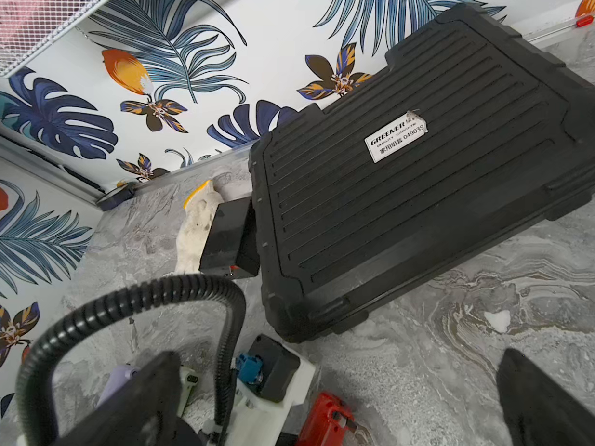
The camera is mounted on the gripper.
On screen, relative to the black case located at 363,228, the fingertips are lower.
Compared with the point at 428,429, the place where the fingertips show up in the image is higher.
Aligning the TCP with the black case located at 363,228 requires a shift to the right.
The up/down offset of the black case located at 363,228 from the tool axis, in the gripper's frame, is 8.9 cm down.
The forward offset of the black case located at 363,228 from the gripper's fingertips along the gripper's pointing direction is 20.4 cm.
